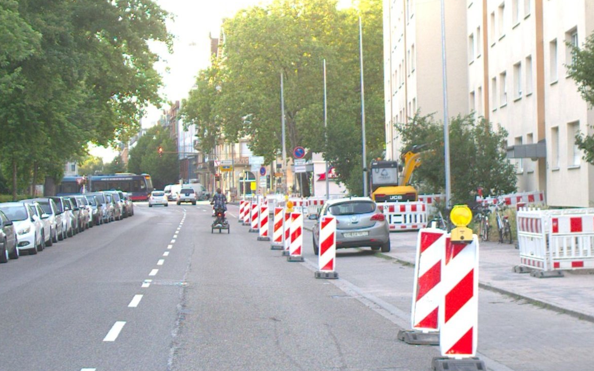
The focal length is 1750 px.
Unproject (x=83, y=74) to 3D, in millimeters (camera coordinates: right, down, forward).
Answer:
(-9230, -4796, 75376)

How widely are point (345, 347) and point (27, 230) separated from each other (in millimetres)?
27253

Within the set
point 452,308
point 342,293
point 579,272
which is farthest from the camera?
point 579,272

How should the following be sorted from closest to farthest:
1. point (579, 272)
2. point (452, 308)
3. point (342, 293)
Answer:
point (452, 308)
point (342, 293)
point (579, 272)

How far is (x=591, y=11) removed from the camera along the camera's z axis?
2035 inches

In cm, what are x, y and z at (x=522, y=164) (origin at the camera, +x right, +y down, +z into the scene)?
(821, -75, 6415)

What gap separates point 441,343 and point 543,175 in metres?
46.1

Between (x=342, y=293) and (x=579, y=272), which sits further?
(x=579, y=272)

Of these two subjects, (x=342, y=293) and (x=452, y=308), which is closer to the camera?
(x=452, y=308)

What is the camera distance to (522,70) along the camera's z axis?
6956 cm

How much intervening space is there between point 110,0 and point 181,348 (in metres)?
57.2

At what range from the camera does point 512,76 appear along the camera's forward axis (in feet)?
239

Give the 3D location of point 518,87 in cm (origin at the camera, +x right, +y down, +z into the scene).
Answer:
(910, -401, 7232)

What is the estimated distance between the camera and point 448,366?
15.4m

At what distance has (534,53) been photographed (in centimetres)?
6567

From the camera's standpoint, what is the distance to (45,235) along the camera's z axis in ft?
156

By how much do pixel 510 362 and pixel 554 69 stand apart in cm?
4498

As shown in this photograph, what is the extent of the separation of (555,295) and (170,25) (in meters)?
49.3

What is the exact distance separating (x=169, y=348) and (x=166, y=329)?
9.49 feet

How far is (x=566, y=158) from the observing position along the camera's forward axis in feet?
188

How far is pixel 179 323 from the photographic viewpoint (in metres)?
21.3

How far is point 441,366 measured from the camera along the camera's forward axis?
15.9 meters
